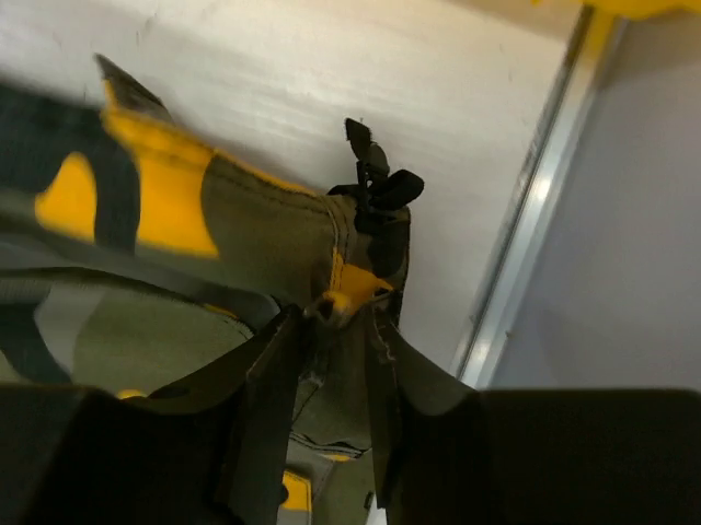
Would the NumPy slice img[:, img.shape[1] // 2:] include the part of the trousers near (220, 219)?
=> no
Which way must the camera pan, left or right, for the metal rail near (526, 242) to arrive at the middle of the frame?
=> right
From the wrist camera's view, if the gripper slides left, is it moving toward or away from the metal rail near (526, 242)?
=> away from
